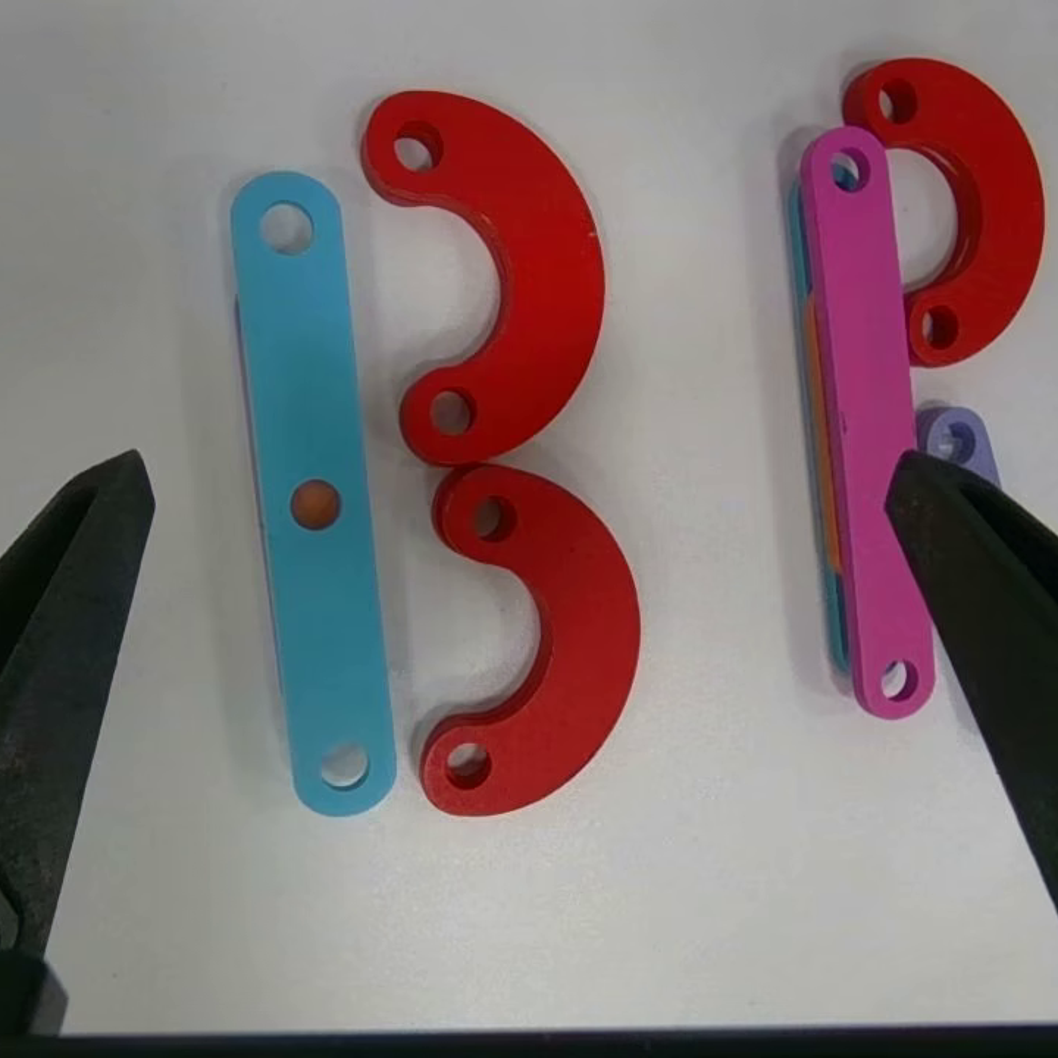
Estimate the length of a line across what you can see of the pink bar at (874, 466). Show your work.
True size ≈ 13.0 cm
Endpoints: (840, 128), (900, 715)
Size in pixels = √((900 - 840)² + (715 - 128)²) = 590 px
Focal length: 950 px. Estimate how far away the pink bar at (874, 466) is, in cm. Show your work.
Depth = focal length · true size / size in pixels = 950 · 13.0 / 590 = 20.9 cm
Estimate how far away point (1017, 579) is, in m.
0.091
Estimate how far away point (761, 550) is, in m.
0.215
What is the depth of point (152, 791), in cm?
18.3
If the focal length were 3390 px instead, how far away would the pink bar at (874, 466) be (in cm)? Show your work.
Depth = focal length · true size / size in pixels = 3390 · 13.0 / 590 = 74.7 cm
